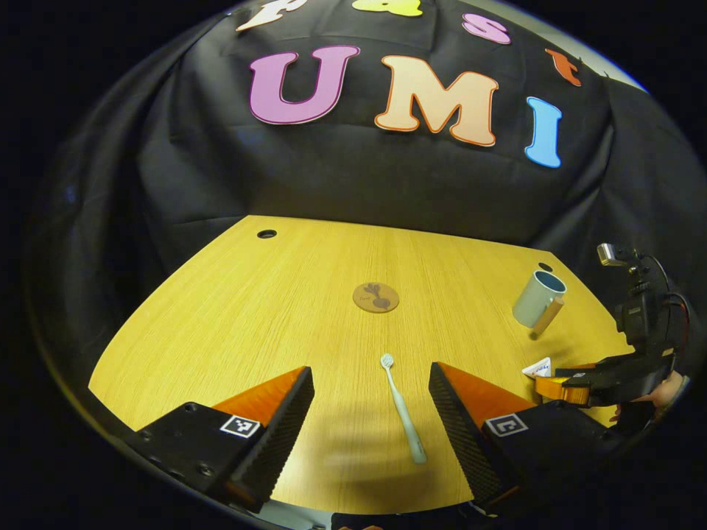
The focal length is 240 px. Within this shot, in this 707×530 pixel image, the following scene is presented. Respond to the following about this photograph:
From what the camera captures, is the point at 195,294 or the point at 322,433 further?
the point at 195,294

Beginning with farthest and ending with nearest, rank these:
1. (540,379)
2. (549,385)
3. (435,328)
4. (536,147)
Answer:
(536,147) → (435,328) → (540,379) → (549,385)

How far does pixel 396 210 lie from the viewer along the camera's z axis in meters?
0.664

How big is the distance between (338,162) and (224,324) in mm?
519

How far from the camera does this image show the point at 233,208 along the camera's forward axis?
0.671m

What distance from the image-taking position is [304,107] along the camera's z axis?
48.1cm

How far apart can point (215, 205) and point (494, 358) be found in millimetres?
842

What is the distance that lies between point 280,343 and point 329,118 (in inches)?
23.37

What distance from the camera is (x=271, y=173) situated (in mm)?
608

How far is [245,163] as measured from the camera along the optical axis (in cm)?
58.5

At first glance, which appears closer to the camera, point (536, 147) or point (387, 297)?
point (387, 297)

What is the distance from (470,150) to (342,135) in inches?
13.78

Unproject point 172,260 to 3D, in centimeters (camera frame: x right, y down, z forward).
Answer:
(-68.0, -2.6, 69.3)

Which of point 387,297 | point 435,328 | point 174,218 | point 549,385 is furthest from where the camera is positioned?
point 174,218

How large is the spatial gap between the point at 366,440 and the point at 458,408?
17.7 cm

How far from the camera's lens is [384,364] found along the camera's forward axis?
0.283 metres

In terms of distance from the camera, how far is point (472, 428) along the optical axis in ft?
0.214

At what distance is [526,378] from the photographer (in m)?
0.245

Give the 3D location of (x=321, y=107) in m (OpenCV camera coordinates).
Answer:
(-0.095, -0.464, 0.482)

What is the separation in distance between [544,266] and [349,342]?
0.664m

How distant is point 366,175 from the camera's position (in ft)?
1.980

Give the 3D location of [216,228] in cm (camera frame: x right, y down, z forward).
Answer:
(-45.9, -13.9, 68.4)
